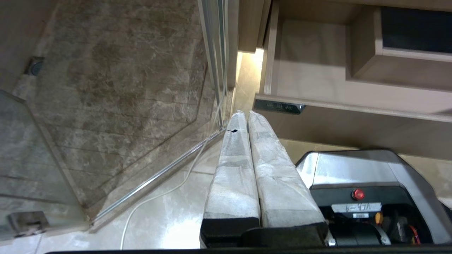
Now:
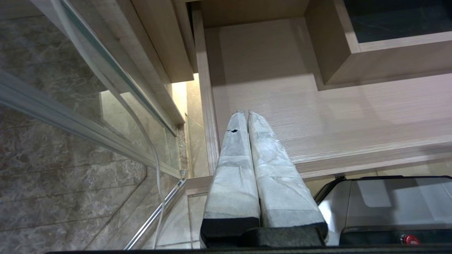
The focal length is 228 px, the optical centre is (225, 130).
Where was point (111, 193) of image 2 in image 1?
[167, 124]
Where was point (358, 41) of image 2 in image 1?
[383, 46]
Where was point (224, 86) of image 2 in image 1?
[278, 61]
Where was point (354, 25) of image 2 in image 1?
[383, 34]
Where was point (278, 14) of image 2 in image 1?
[330, 19]
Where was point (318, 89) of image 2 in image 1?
[346, 79]
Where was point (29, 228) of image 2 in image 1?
[105, 133]
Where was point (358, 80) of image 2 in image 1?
[378, 80]
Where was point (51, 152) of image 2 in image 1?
[130, 84]
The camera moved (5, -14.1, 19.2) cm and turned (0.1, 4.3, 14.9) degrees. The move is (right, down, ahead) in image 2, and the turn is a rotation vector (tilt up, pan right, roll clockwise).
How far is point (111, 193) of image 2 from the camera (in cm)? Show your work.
In image 1: (167, 124)
Lens distortion: small
Corrected for the turn = (167, 124) rotated by (-0.1, -4.3, -14.9) degrees = (149, 142)
Shift in y = 142 − 193 = -51 px
Pixels from centre = 142 − 130 = 12 px
Depth = (focal length × move down − pixels from centre × move ahead) / shift = (228 × (-14.1) − 12 × 19.2) / (-51) = (-3214.8 − 230.4) / (-51) = -3445.2 / (-51) = 67.6 cm
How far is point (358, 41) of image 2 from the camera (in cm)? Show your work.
In image 1: (383, 46)
Lens distortion: small
Corrected for the turn = (383, 46) rotated by (-0.1, -4.3, -14.9) degrees = (334, 16)
Shift in y = 16 − 41 = -25 px
Pixels from centre = 16 − 130 = -114 px
Depth = (focal length × move down − pixels from centre × move ahead) / shift = (228 × (-14.1) − (-114) × 19.2) / (-25) = (-3214.8 − (-2188.8)) / (-25) = -1026 / (-25) = 41.0 cm
